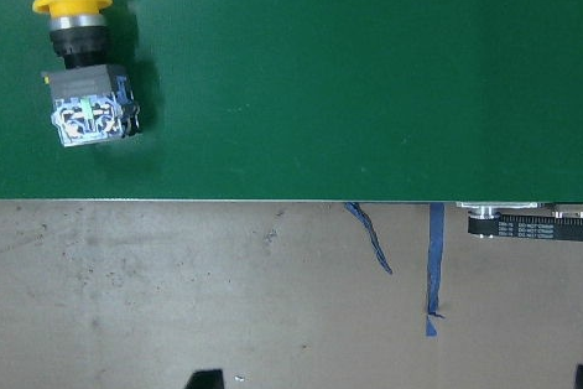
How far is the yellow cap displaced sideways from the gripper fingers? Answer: Should be 0.164 meters left.
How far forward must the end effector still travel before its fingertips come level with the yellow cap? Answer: About 0.161 meters, forward only.
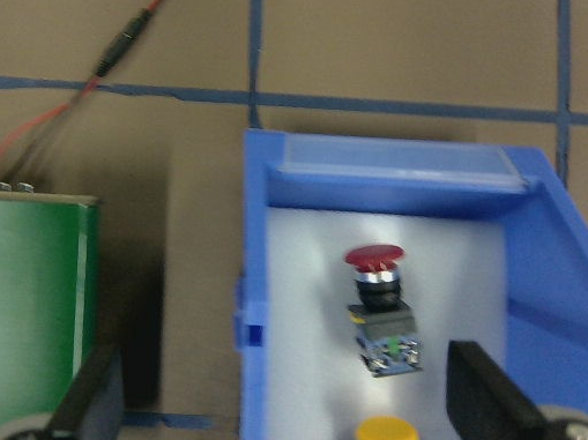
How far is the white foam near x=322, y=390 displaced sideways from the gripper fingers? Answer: Should be 0.043 meters right.
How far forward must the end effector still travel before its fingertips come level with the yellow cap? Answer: About 0.183 meters, forward only.
